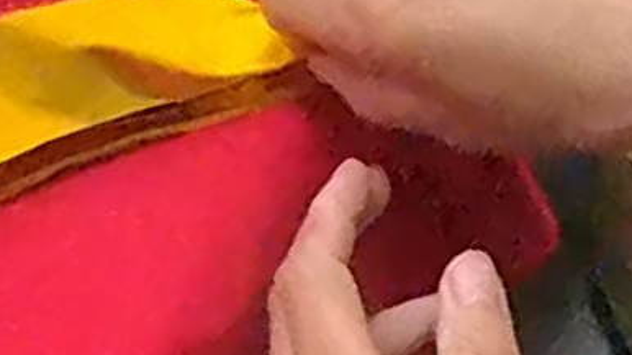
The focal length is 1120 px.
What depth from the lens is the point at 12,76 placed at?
317 millimetres

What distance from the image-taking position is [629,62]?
25.8 cm

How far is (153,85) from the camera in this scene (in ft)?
1.051

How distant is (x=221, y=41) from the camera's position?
332 mm

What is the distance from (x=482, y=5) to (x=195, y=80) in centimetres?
9.7

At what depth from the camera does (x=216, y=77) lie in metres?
0.324

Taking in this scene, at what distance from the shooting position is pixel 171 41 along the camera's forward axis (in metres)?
0.332

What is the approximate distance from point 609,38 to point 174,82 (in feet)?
0.414

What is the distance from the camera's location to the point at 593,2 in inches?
10.17

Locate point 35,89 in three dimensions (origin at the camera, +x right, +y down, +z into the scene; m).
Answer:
(-0.077, -0.024, 0.315)

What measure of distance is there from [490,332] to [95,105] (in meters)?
0.126

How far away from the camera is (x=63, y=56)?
323 millimetres

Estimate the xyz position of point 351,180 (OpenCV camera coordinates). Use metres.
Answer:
(0.010, 0.001, 0.306)

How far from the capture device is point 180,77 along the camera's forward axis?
0.323 m

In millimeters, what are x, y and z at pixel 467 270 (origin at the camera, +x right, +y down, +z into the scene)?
(37, 23, 274)
